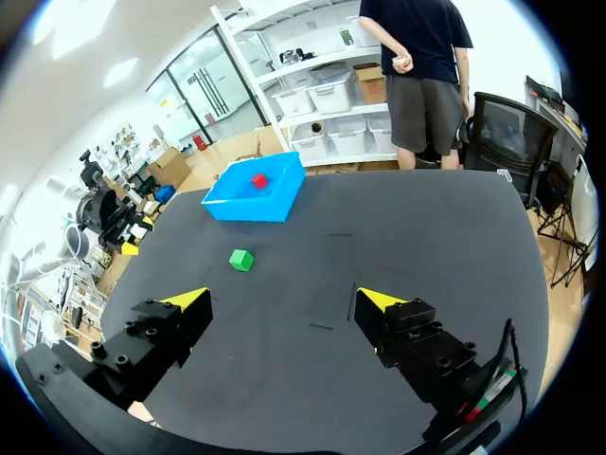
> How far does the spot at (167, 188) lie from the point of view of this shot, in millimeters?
About 2790 millimeters.
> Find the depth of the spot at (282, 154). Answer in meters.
Estimated at 0.474 meters.
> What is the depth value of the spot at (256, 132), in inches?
The depth is 125.8 inches.
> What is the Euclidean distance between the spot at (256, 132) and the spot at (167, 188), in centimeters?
Around 178.1 centimeters, point to point.
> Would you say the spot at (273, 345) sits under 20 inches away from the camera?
yep
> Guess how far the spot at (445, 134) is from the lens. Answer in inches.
Estimated at 27.9 inches.
